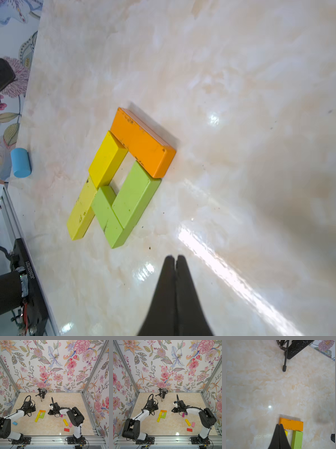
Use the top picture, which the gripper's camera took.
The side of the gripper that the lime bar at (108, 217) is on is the left.
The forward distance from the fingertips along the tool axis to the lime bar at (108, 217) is 0.096m.
